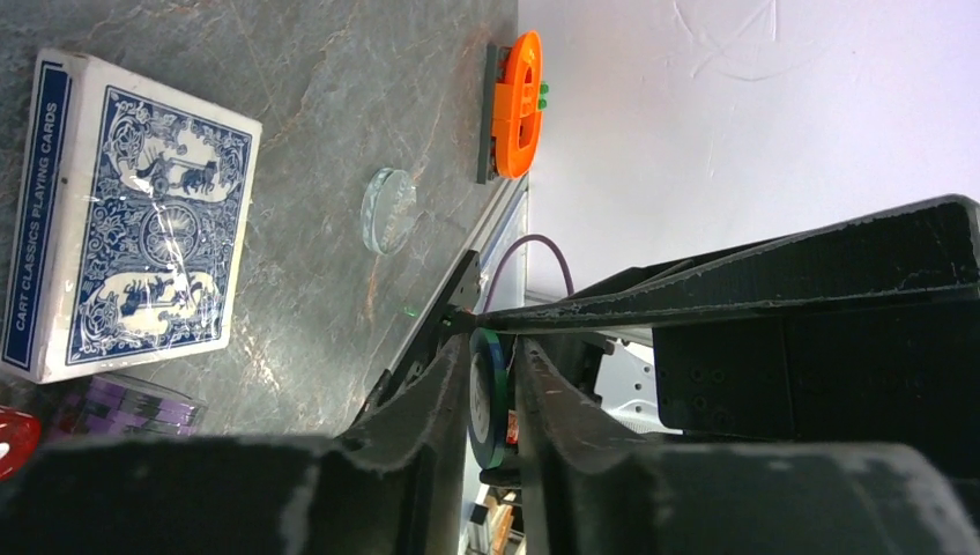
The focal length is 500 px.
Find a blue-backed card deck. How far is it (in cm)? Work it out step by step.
Position in the image: (141, 155)
Edge pixels: (113, 369), (150, 80)
Size in the image = sqrt((150 - 113)^2 + (369 - 80)^2) = 291 px
Physical size ≈ 8.8 cm
Depth = focal length * physical size / size in the image = 500 * 8.8 / 291 = 15.1 cm
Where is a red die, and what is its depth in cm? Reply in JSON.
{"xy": [26, 428], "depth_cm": 13.6}
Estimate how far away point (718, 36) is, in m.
0.48
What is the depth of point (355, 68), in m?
0.27
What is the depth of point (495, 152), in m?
0.49
